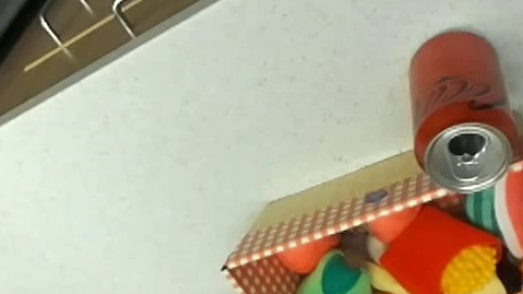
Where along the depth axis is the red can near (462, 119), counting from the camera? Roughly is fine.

About 51 cm.

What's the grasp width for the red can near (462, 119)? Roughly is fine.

I'd put it at 6 cm.

